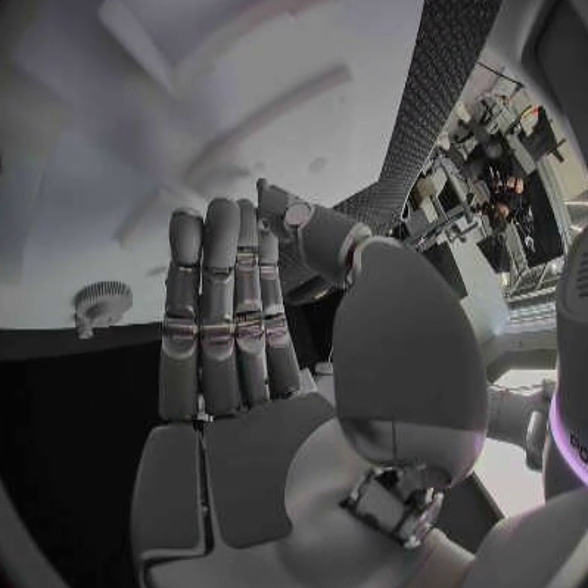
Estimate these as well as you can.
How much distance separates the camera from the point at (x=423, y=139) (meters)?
Estimated at 0.178 m.

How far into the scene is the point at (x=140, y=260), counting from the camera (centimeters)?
That's 14.2 cm.

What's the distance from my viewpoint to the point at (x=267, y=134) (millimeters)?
It's roughly 99 mm from the lens.

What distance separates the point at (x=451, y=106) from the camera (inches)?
Depth: 5.3 in.

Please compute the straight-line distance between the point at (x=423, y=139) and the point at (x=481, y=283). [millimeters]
3373 mm

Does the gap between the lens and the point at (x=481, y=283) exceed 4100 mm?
Nope.

